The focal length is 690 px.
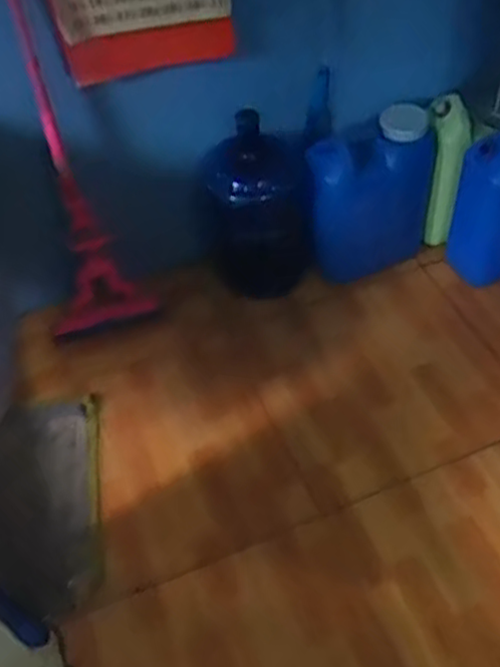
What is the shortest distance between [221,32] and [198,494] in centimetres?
96.6

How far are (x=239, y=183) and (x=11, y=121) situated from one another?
19.25 inches

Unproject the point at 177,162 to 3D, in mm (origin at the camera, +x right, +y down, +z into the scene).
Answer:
(-172, -408, 1750)

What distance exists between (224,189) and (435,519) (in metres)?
0.95

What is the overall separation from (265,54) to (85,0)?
1.315 feet

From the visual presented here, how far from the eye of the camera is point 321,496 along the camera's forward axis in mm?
1498

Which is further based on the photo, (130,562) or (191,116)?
(191,116)

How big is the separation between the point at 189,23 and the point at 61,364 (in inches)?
33.56

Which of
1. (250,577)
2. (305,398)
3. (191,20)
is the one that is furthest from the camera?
(305,398)

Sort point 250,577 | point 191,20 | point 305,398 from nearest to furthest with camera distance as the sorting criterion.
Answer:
point 250,577, point 191,20, point 305,398

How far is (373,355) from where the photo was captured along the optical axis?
172.6cm

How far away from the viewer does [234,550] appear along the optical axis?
1403 mm

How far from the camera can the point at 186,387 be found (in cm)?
172.3

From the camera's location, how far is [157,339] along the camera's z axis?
181.6 cm

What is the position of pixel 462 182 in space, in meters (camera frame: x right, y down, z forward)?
(0.519, -0.365, 1.685)

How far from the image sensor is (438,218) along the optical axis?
181.0 centimetres

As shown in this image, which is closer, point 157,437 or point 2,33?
point 2,33

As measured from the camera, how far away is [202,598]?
131.4 centimetres

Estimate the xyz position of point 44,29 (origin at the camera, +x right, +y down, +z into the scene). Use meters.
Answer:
(-0.387, -0.573, 1.425)

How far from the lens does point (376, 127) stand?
164.3 cm

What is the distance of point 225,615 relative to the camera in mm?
1290

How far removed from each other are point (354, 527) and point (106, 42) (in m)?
1.10

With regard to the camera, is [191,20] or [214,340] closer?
[191,20]
